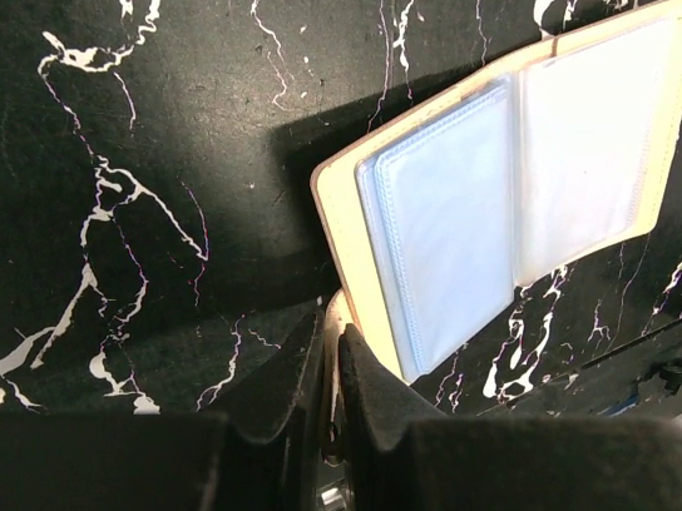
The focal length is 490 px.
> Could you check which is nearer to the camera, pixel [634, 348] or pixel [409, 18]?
pixel [409, 18]
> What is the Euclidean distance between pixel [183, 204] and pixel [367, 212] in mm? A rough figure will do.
about 52 millimetres
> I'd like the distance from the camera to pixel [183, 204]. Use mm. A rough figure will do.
about 137 millimetres
